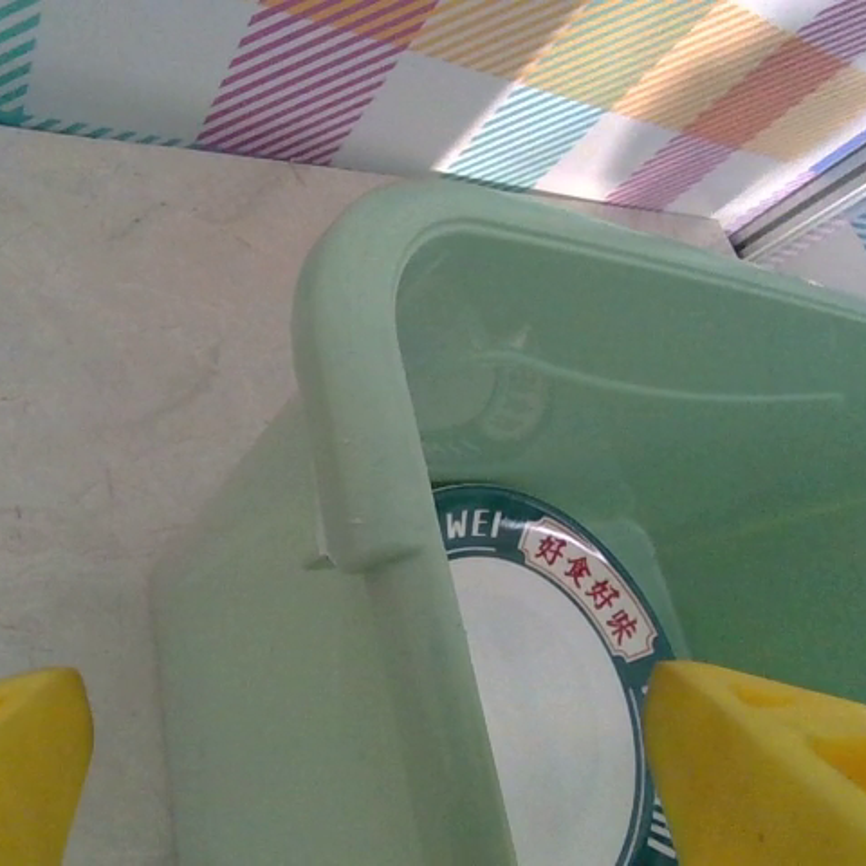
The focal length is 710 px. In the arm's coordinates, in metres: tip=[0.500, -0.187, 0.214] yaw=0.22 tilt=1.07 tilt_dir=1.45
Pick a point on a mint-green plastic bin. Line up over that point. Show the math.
Mint-green plastic bin: at (737, 419)
Going straight down, the gripper lands at: (66, 786)
Gap right in the image ≈ 0.216 m
Gap up in the image ≈ 0.138 m
Image right, in the arm's axes = (cos(yaw), sin(yaw)) = (cos(0.22), sin(0.22)) = (0.976, 0.218)
Image up, in the arm's axes = (-sin(yaw), cos(yaw)) = (-0.218, 0.976)
Move = gap right × image right + gap up × image up = 0.216 × (0.976, 0.218) + 0.138 × (-0.218, 0.976) = (0.181, 0.182) m
New position = tip + move = (0.500, -0.187) + (0.181, 0.182) = (0.681, -0.005) m
Length of the move = √(0.181² + 0.182²) = 0.257 m
Lined up already (within 0.02 m)? 0.257 ≥ 0.02, so no
